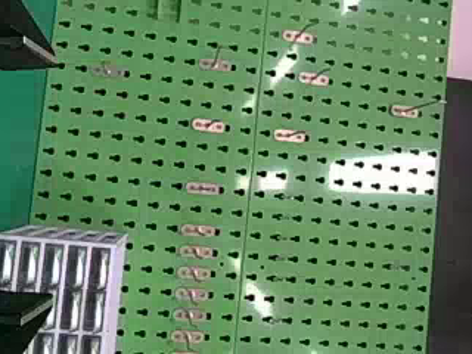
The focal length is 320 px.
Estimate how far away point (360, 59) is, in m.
0.806
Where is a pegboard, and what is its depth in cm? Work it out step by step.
Position in the image: (320, 210)
Edges: (36, 177), (435, 177)
Apparent size = 435 - 36 = 399 px
Actual size ≈ 98.8 cm
Distance from the camera = focal length · actual size / apparent size = 320 · 98.8 / 399 = 79.2 cm
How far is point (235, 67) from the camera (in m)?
0.785
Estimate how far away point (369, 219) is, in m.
0.796
